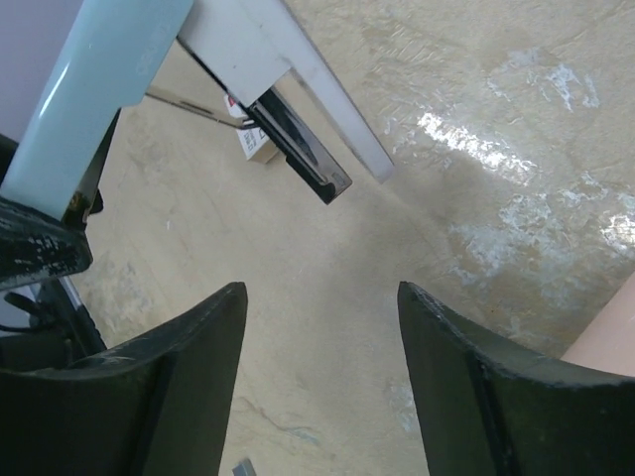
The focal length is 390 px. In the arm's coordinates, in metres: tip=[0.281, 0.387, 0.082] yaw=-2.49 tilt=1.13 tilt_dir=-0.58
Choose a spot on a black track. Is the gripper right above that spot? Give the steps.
Black track: pixel (298, 149)
Where the gripper would land: (395, 293)
Error right in the picture ~ 0.011 m, after correcting for the viewing angle (in raw pixels, the point is left of the landing spot)
Error up in the picture ~ 0.044 m
Picture right, in the arm's axes = (cos(yaw), sin(yaw)) = (cos(-2.49), sin(-2.49)) = (-0.795, -0.606)
Picture up, in the arm's axes = (-sin(yaw), cos(yaw)) = (0.606, -0.795)
Move = error right * picture right + error up * picture up = 0.011 * (-0.795, -0.606) + 0.044 * (0.606, -0.795) = (0.018, -0.042) m
Target = tip + move = (0.281, 0.387) + (0.018, -0.042) = (0.299, 0.345) m
Distance to move = sqrt(0.018**2 + (-0.042)**2) = 0.046 m
Lined up (within 0.02 m)? 0.046 >= 0.02, so no
